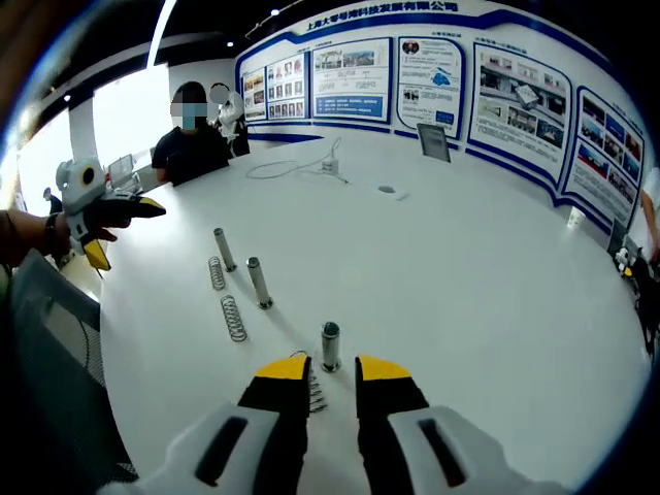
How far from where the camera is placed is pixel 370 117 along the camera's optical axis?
2.009 meters

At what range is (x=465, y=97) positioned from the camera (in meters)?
1.247

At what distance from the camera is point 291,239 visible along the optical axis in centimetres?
30.6

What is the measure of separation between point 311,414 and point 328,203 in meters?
0.348

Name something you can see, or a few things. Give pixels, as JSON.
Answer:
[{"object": "wall panels", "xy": [433, 77]}]

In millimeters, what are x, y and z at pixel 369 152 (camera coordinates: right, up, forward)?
(148, 425, 823)

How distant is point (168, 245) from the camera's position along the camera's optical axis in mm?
295

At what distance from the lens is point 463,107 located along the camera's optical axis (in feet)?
4.338

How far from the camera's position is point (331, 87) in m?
2.073

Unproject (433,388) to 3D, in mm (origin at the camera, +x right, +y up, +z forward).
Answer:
(82, -110, 141)

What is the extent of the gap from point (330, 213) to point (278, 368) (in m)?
0.301

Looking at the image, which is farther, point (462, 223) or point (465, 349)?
point (462, 223)

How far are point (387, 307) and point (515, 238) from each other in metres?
0.349

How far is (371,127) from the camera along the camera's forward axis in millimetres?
2071

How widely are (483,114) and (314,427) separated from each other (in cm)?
215.1

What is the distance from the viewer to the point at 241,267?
258 mm

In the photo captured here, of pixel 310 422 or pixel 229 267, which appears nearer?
pixel 310 422

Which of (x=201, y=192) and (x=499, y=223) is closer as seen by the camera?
(x=499, y=223)
